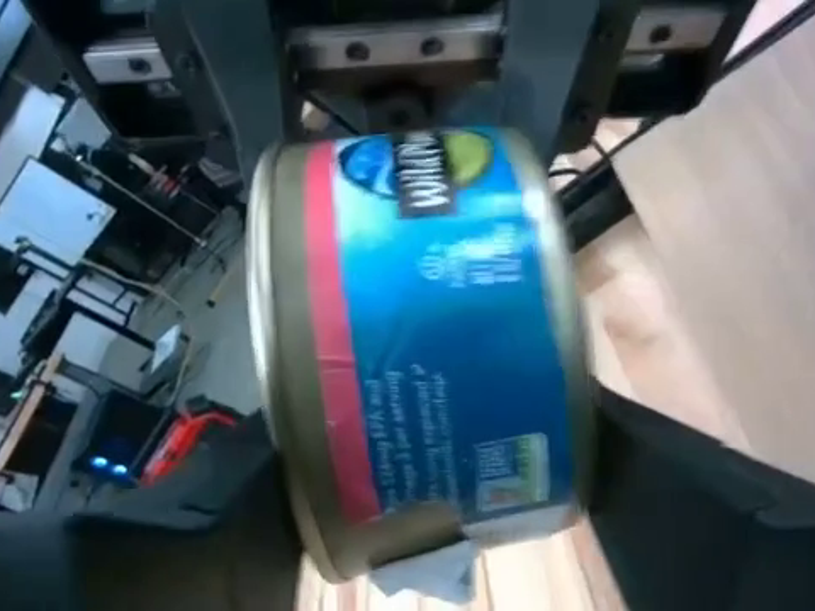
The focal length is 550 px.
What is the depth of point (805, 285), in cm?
21.4
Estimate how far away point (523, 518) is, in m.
0.09
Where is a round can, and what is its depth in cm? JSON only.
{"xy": [416, 331], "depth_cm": 7.5}
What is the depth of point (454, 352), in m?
0.08
